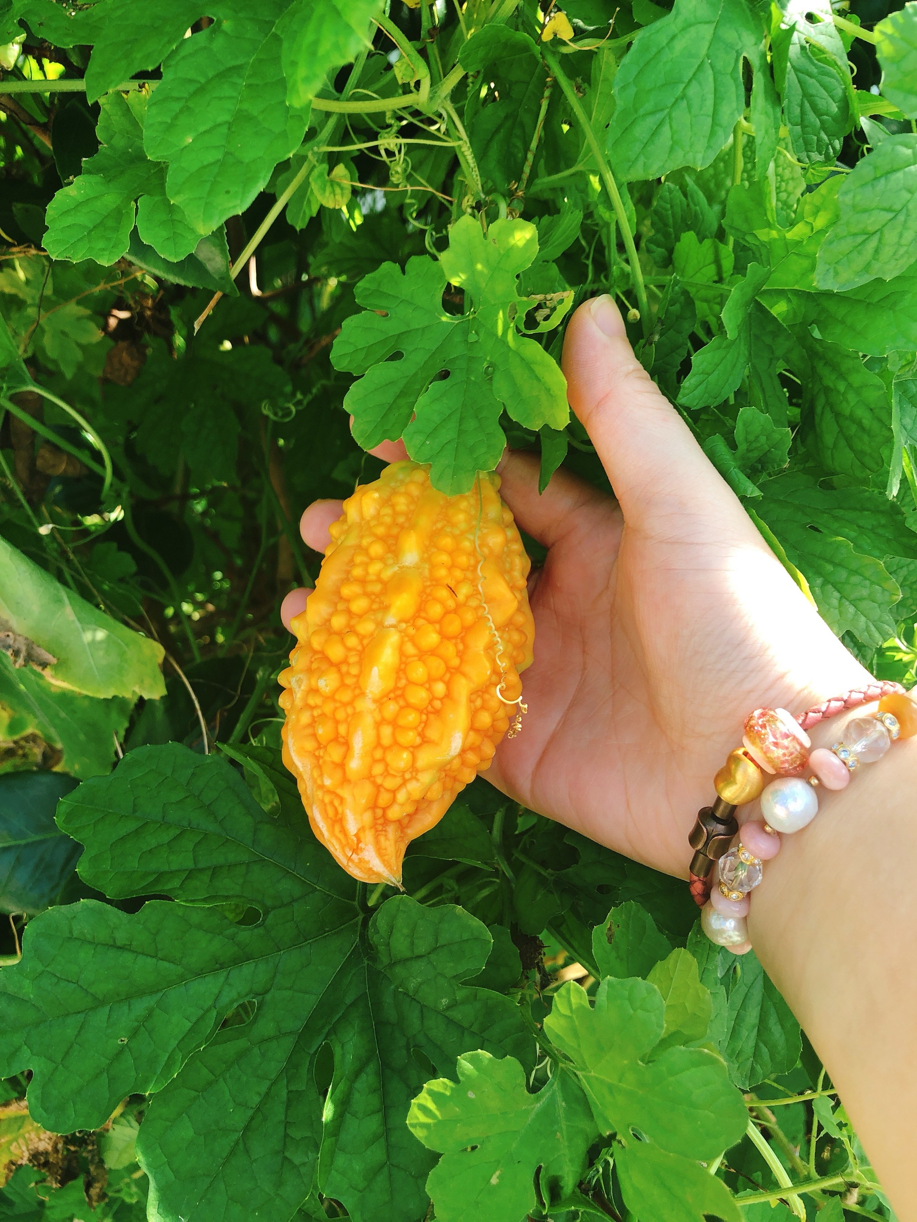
object width the green leaf at (449, 351): 0.057 meters
the lobed leaf at (224, 115) depth value: 0.250 meters
lens-to-green leaf at (449, 351) distance: 0.300 meters
d(the lobed leaf at (224, 115), the green leaf at (449, 351)): 0.079 meters
